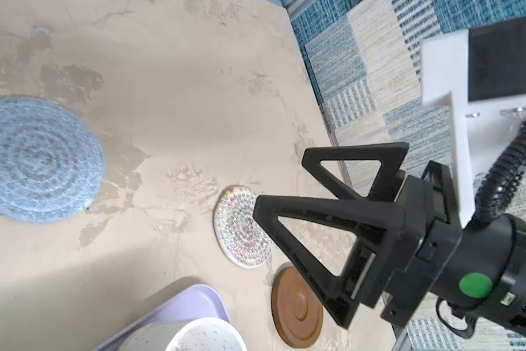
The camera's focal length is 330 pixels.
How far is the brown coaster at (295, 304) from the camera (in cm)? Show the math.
Physical span ≈ 10.8 cm
Opposite edges: (274, 282), (316, 341)
Span in the image = √((316 - 274)² + (341 - 282)²) = 72 px
Distance = focal length × physical span / span in the image = 330 × 10.8 / 72 = 49.5 cm
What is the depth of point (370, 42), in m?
0.670
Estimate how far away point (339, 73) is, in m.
0.725
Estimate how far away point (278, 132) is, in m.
0.565
